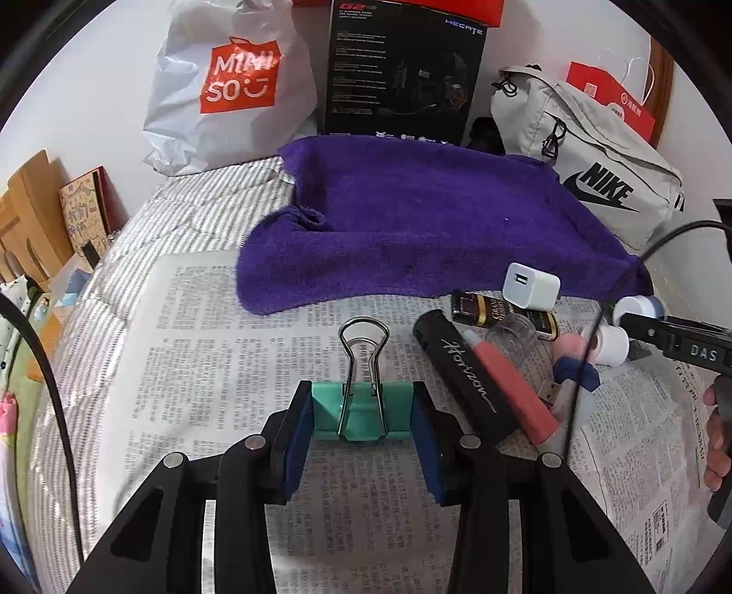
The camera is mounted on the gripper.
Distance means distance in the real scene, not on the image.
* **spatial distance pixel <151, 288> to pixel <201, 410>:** 10.6 cm
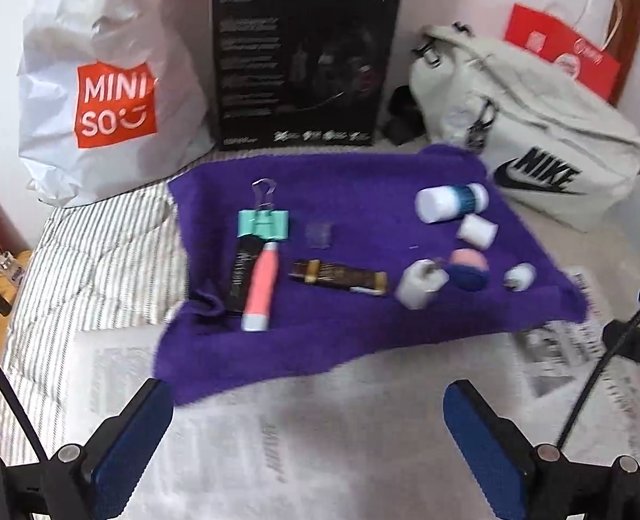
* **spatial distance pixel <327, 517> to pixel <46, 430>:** 21.4 cm
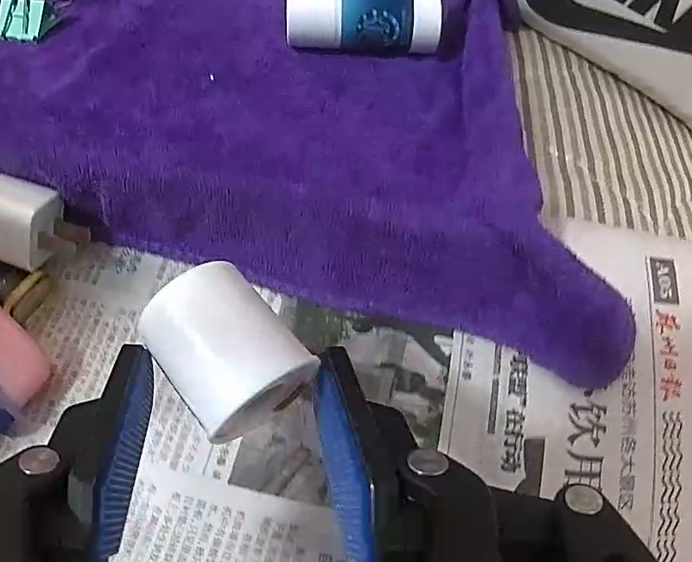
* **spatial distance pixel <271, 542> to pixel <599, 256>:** 15.7 cm
